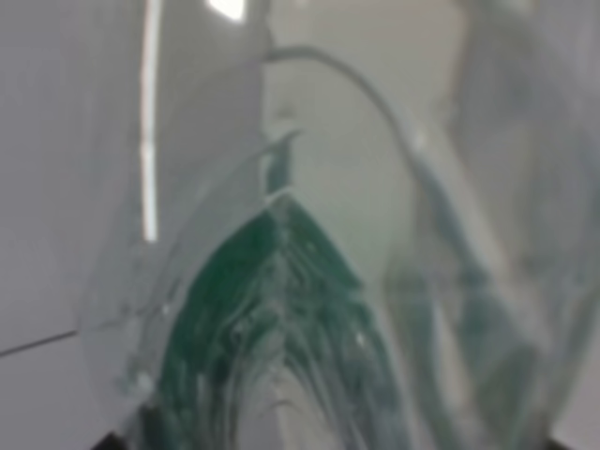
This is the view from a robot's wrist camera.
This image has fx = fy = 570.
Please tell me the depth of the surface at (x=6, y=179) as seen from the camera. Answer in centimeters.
The surface at (x=6, y=179) sits about 30.6 centimeters away.
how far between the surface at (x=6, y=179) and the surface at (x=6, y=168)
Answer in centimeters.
It comes to 0.6 centimeters.
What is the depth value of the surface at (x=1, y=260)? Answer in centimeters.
About 30.9 centimeters.
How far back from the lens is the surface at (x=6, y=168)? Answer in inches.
I'd say 12.0 inches.
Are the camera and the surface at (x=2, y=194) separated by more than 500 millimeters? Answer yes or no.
no
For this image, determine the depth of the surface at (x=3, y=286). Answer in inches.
Roughly 12.3 inches.
